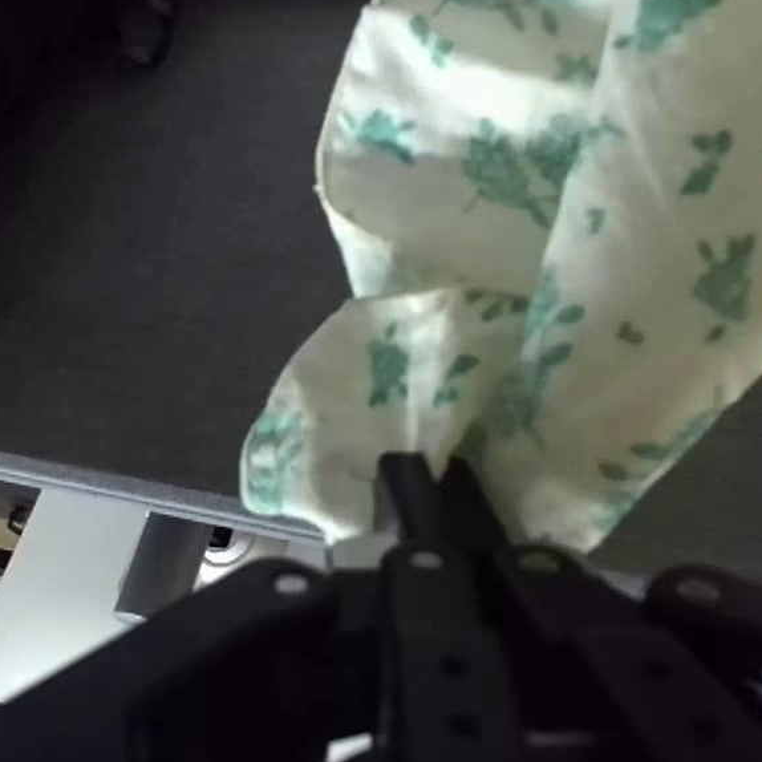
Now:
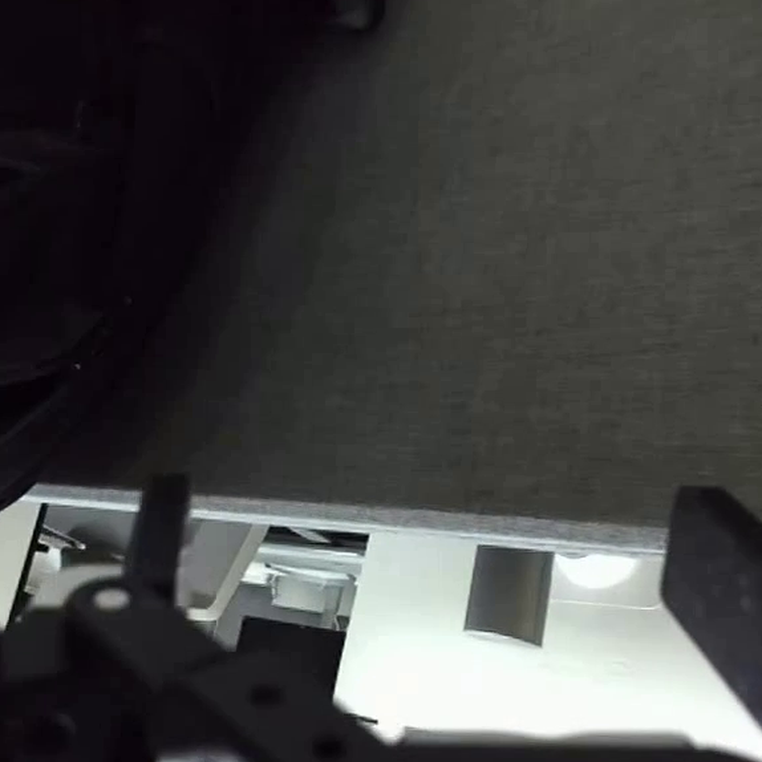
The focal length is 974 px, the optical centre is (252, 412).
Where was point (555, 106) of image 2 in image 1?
[294, 176]
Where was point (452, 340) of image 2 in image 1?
[177, 341]
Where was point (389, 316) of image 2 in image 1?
[125, 310]
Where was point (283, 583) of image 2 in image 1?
out of view
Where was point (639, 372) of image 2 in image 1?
hidden
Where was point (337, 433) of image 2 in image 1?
[59, 400]
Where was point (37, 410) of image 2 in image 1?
out of view
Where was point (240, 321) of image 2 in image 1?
out of view
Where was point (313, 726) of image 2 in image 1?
on the gripper
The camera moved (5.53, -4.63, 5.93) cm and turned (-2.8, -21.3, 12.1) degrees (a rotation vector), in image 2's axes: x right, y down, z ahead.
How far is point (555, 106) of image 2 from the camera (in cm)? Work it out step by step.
Same point in image 1: (294, 176)
Lens distortion: small
Corrected for the turn = (294, 176) rotated by (2.8, 21.3, -12.1) degrees = (618, 59)
Disparity in x = 618 − 555 = 63 px
Pixels from centre = 618 − 252 = 366 px
Depth = (focal length × move right − pixels from centre × move ahead) ÷ disparity = (974 × 5.53 − 366 × 5.93) ÷ 63 = (5386.22 − 2170.38) ÷ 63 = 3215.84 ÷ 63 = 51.0 cm
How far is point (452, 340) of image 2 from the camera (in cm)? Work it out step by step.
Same point in image 1: (177, 341)
Lens distortion: small
Corrected for the turn = (177, 341) rotated by (2.8, 21.3, -12.1) degrees = (526, 268)
Disparity in x = 526 − 452 = 74 px
Pixels from centre = 526 − 252 = 274 px
Depth = (focal length × move right − pixels from centre × move ahead) ÷ disparity = (974 × 5.53 − 274 × 5.93) ÷ 74 = (5386.22 − 1624.82) ÷ 74 = 3761.4 ÷ 74 = 50.8 cm
